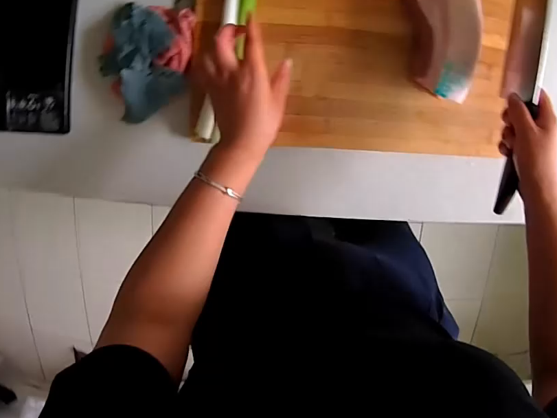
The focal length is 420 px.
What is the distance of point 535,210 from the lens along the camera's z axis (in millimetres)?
370

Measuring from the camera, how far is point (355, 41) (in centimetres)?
48.8

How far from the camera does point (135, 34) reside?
0.46 m

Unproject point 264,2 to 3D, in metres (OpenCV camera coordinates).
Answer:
(-0.022, -0.249, 0.470)

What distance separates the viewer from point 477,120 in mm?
502

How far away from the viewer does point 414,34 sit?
473mm

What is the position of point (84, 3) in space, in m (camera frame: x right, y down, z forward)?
(-0.279, -0.272, 0.491)

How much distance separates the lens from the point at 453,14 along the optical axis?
1.381 feet

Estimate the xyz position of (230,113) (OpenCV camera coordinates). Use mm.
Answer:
(-49, -95, 418)

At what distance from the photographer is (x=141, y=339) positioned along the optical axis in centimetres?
32.0

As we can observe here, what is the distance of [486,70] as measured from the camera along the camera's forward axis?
481 mm

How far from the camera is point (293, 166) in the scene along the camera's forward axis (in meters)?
0.54
